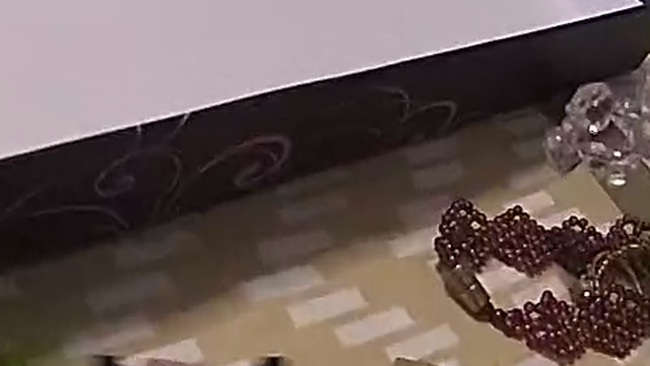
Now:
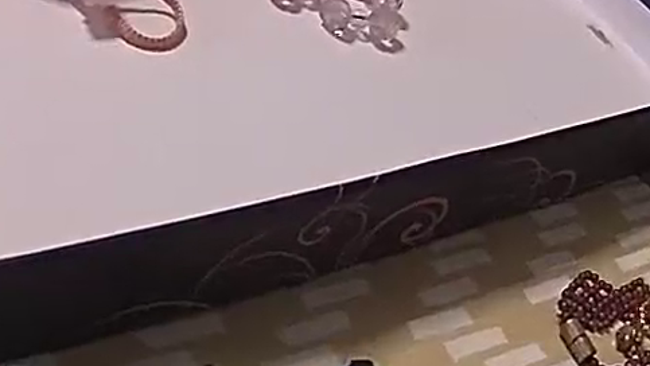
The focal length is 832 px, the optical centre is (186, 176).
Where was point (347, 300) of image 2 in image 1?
[169, 258]
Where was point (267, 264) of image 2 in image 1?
[63, 219]
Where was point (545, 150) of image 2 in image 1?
[417, 77]
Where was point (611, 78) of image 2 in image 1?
out of view
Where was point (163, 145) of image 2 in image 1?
out of view
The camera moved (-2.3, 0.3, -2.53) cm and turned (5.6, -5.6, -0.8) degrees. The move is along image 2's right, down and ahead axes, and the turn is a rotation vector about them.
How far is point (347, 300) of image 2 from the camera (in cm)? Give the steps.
In image 1: (169, 258)
Lens distortion: small
Without the rotation = (169, 258) rotated by (-5.6, 5.6, 0.8) degrees = (249, 342)
Shift in x = 249 - 347 = -98 px
Pixels from centre = 249 - 186 = 63 px
Depth = (focal length * move right - pixels from centre * move ahead) / shift = (832 * (-2.3) - 63 * (-2.53)) / (-98) = (-1913.6 - (-159.39)) / (-98) = -1754.21 / (-98) = 17.9 cm
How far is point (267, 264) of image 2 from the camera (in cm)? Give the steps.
In image 1: (63, 219)
Lens distortion: small
Without the rotation = (63, 219) rotated by (-5.6, 5.6, 0.8) degrees = (143, 299)
Shift in x = 143 - 267 = -124 px
Pixels from centre = 143 - 186 = -43 px
Depth = (focal length * move right - pixels from centre * move ahead) / shift = (832 * (-2.3) - (-43) * (-2.53)) / (-124) = (-1913.6 - 108.79) / (-124) = -2022.39 / (-124) = 16.3 cm
